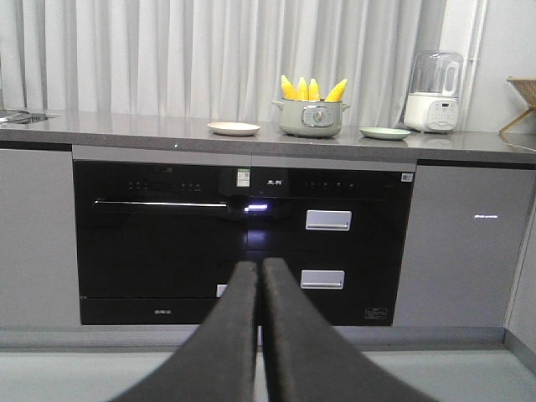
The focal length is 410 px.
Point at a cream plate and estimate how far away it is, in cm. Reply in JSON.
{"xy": [234, 128], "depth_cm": 154.5}
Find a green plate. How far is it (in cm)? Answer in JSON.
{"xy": [385, 132], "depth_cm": 169.6}
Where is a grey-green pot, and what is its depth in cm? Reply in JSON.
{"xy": [310, 118], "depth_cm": 147.6}
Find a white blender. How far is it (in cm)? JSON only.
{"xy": [435, 93], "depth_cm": 187.4}
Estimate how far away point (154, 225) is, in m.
1.433
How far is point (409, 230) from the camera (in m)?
1.533
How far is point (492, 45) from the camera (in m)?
1.988
